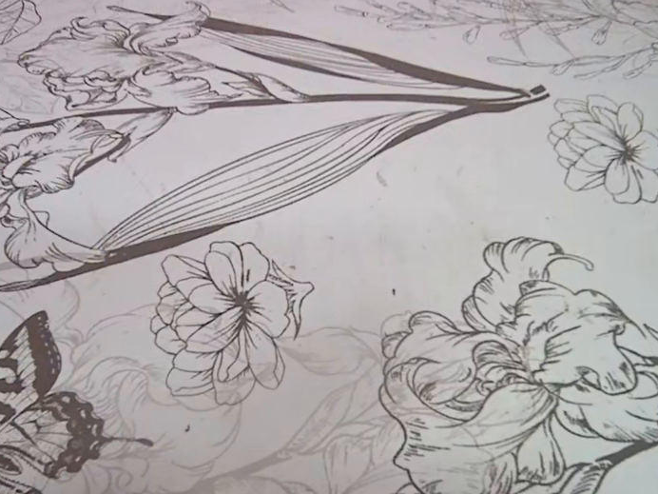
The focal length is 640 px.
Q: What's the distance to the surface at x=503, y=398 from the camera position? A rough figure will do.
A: 20 cm, roughly.
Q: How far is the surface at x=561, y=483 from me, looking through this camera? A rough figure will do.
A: Depth: 18 cm.
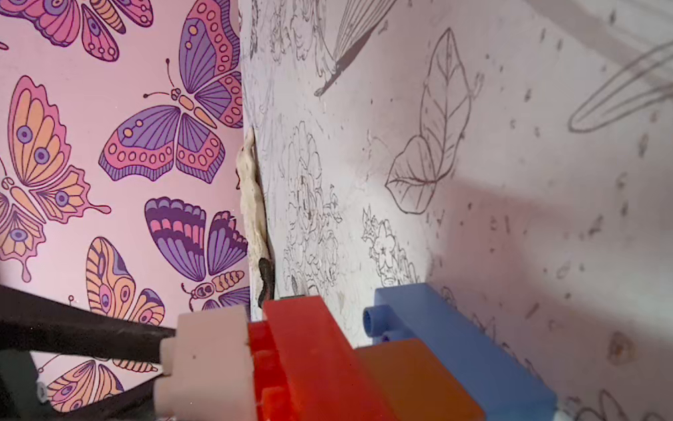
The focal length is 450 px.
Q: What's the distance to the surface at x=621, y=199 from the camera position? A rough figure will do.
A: 8 cm, roughly.
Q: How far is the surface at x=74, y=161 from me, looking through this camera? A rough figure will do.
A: Depth: 67 cm.
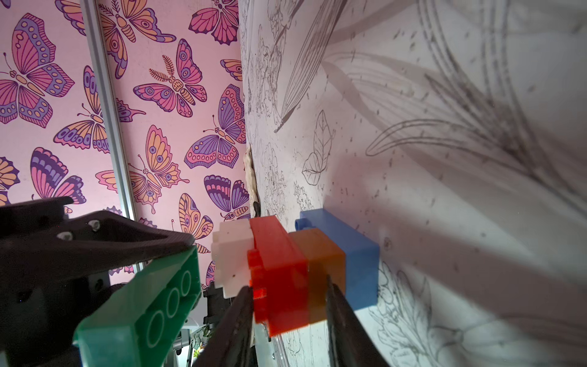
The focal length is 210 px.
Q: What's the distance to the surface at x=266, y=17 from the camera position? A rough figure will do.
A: 29 cm, roughly.
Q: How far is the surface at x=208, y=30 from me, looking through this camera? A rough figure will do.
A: Depth: 64 cm.
